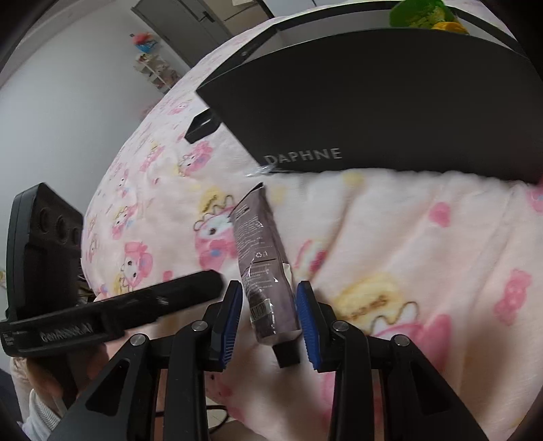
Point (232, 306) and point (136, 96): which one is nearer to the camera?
Point (232, 306), by the look of it.
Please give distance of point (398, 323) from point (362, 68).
Estimated: 5.4 in.
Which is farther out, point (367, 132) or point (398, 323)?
Point (367, 132), by depth.
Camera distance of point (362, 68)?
3.1 in or so.
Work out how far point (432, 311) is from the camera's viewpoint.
It's 3.0 in away.
